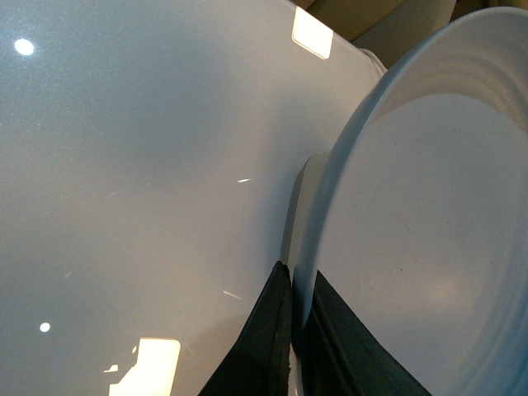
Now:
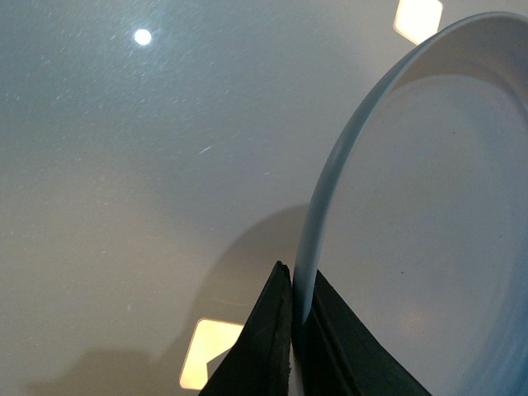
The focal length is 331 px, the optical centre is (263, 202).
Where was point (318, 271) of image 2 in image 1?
on the gripper
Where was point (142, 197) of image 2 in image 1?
out of view
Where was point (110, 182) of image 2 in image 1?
out of view
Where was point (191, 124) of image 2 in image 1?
out of view
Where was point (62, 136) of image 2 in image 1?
out of view
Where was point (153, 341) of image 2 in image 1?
out of view
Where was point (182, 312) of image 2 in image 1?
out of view
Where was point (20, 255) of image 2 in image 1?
out of view
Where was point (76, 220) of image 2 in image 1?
out of view
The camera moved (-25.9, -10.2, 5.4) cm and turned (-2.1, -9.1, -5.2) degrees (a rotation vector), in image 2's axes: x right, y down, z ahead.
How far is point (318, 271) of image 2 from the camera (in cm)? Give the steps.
Match in image 1: it moves with the camera, so can't triangulate
Depth by eye ≈ 9.0 cm
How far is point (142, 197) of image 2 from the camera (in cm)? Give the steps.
Match in image 1: out of view, so can't triangulate
Depth by eye ≈ 20.7 cm
